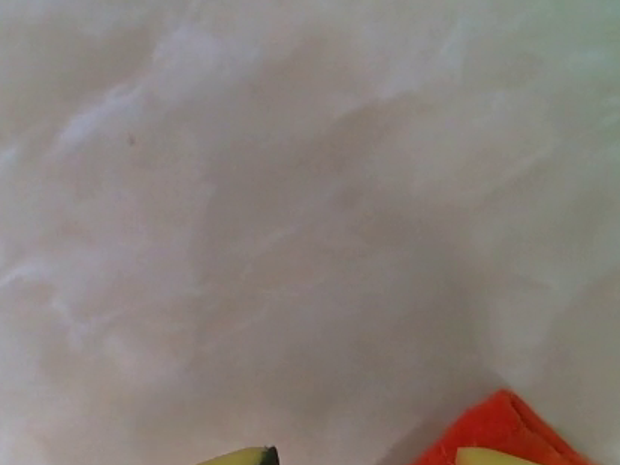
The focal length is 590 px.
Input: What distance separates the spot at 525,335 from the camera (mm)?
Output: Looks like 100 mm.
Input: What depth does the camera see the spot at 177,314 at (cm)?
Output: Looks like 11.1 cm.
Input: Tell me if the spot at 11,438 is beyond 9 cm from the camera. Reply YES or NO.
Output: YES
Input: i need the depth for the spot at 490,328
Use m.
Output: 0.101 m.
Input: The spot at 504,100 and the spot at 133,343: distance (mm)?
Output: Somewhere around 81 mm.
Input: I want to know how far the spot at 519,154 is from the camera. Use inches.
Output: Roughly 4.0 in from the viewpoint.
